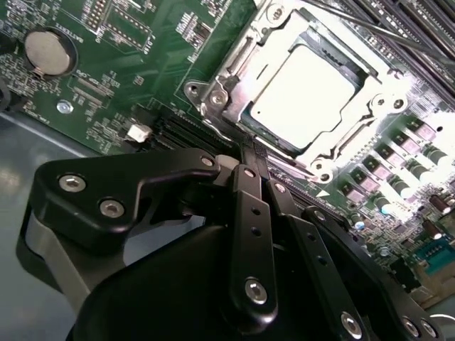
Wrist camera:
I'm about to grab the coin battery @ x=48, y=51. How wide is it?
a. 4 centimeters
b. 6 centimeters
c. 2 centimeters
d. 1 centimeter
c

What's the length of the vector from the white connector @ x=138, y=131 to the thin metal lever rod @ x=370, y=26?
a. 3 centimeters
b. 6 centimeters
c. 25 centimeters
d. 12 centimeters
d

